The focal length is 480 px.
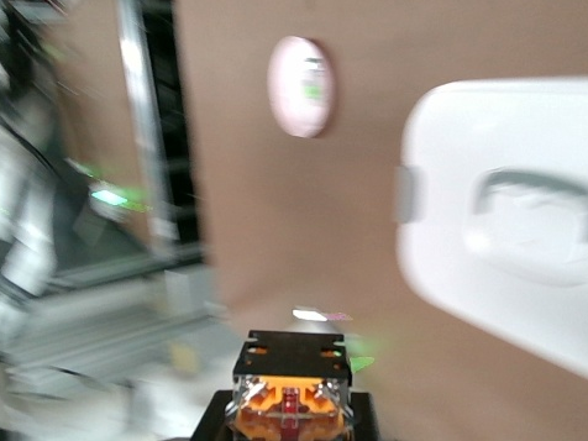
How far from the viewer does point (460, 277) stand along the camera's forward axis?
19.39 inches

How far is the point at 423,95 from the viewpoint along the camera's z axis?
0.692 meters

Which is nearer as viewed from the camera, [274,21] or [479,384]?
[479,384]

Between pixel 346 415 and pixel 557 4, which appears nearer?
pixel 346 415

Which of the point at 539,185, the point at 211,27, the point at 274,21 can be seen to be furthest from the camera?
the point at 211,27

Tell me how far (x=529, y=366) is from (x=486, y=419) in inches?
5.62

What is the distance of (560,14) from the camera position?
1.651 ft

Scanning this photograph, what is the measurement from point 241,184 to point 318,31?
1.728 ft

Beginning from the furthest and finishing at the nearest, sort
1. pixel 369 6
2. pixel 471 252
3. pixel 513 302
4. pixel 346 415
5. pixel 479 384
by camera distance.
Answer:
pixel 369 6 → pixel 479 384 → pixel 471 252 → pixel 513 302 → pixel 346 415

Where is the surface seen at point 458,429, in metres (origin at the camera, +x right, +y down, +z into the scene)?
(0.275, 0.349, 0.760)

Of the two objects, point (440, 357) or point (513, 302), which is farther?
point (440, 357)

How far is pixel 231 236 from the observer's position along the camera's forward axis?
1.450 metres

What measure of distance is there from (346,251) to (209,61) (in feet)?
2.278

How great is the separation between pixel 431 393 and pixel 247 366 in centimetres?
75.6

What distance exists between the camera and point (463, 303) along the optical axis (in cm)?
49.5

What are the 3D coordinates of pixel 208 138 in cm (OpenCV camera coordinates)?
(-24.9, -23.7, 144.0)

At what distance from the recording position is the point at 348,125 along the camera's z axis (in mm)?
856

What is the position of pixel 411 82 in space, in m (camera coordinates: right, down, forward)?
(0.175, -0.204, 0.707)

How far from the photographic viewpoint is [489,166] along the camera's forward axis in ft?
1.434

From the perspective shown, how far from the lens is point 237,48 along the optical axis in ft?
3.823

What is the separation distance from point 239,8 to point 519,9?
73.1 centimetres

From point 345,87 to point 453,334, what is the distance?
1.497 ft

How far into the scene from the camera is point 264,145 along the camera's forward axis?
3.747ft
